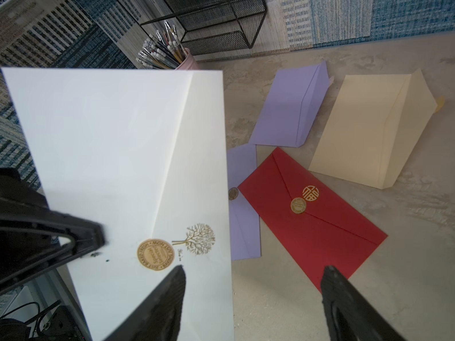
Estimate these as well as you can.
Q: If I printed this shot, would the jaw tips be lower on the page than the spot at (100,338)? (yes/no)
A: No
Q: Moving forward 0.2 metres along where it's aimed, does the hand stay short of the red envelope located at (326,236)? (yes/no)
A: No
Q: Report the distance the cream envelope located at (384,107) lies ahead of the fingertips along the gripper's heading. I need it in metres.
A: 0.292 metres
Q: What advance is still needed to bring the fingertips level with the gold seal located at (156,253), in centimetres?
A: 4.2 centimetres
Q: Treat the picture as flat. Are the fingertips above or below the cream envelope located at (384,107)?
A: Below
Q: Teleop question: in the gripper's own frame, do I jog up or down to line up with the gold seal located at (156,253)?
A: Down
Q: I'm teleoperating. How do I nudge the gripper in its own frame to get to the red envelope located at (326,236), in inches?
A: Right by 4.1 inches; down by 4.5 inches; forward by 5.9 inches
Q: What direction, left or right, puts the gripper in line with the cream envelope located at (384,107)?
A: Right
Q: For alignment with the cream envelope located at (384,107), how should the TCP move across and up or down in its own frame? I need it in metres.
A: Right by 0.228 metres; up by 0.029 metres
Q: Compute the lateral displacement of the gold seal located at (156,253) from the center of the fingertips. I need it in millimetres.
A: Left by 74 millimetres
